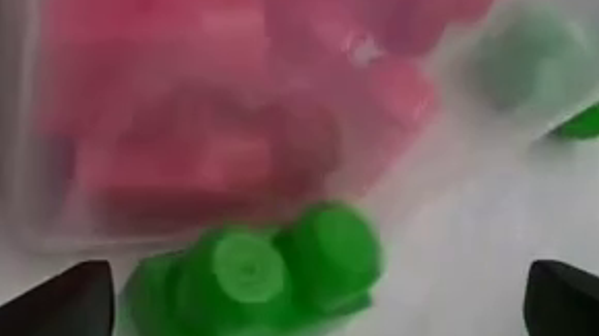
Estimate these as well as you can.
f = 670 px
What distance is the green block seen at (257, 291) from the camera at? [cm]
15.6 cm

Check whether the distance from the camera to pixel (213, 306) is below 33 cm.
Yes

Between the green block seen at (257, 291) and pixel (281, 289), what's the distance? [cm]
0.8 cm

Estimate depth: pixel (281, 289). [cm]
16.2 cm

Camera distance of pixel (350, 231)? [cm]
17.8 cm

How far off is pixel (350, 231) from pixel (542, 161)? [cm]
15.8 cm

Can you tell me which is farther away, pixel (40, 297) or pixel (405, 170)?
Pixel (405, 170)

